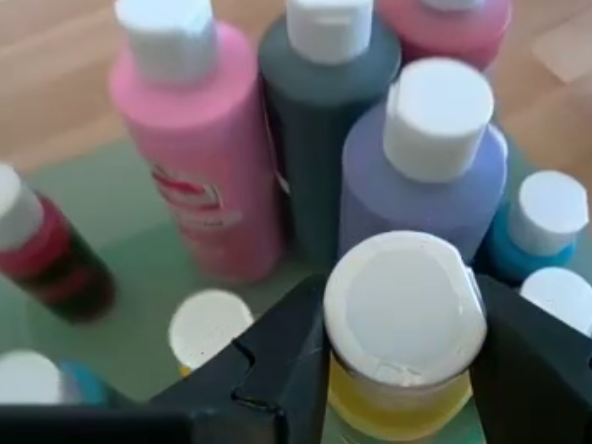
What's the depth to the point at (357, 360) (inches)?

3.4 in

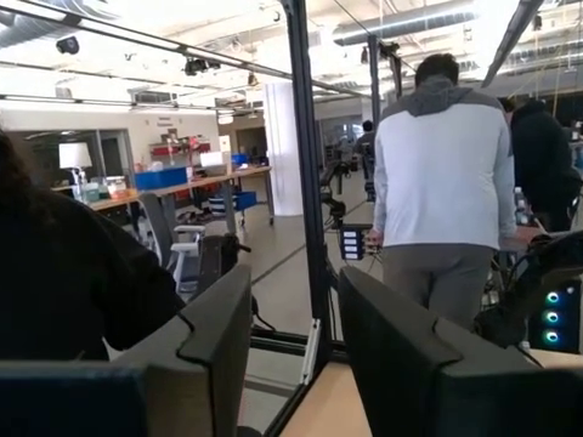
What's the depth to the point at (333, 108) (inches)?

214.2 in

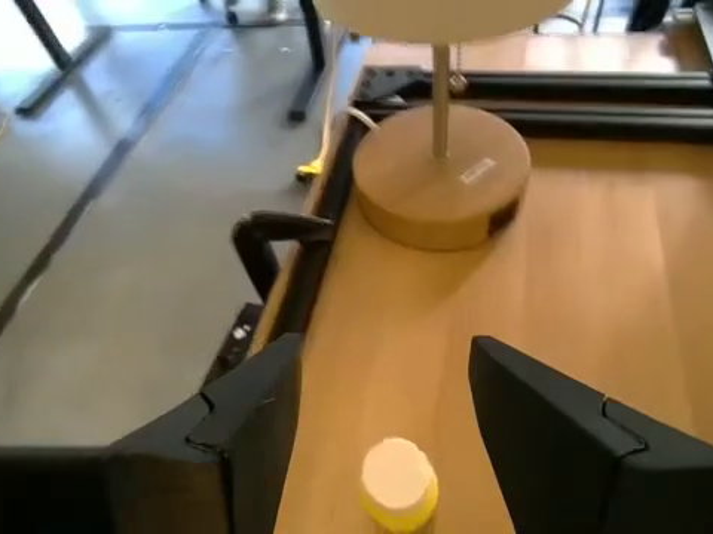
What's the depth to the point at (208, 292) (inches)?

56.9 in

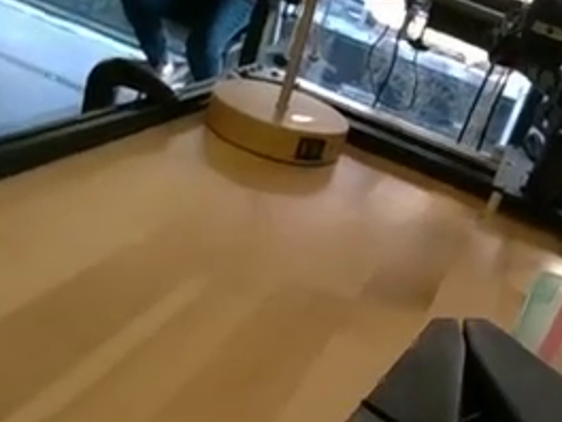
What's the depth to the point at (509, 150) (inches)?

32.6 in

